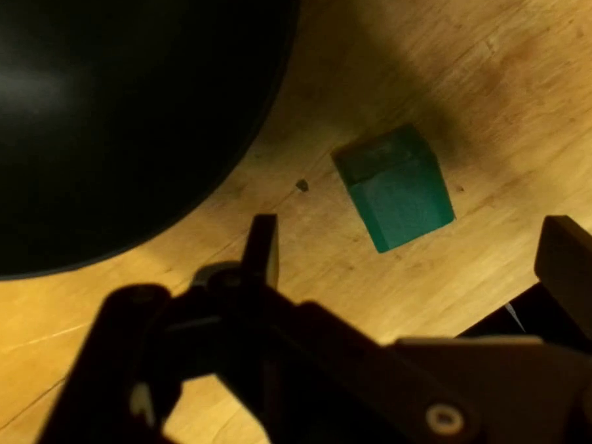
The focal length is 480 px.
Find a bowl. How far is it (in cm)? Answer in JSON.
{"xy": [165, 135], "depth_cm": 17.2}
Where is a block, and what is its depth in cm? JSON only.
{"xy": [404, 191], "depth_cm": 20.1}
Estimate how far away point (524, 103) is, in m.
0.22
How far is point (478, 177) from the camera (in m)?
0.23
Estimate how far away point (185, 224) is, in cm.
21.9
